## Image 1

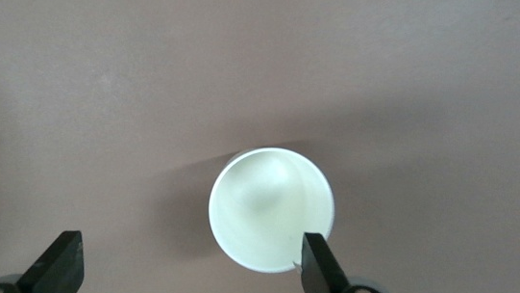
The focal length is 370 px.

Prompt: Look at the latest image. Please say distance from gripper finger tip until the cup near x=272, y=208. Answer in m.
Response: 0.153 m

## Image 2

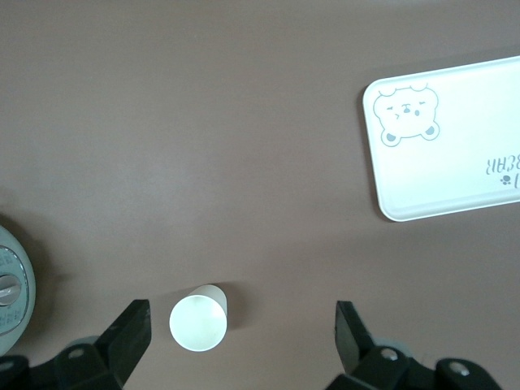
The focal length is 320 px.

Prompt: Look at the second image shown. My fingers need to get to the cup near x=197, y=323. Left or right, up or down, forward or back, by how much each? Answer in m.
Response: 0.077 m left / 0.127 m down / 0.246 m forward

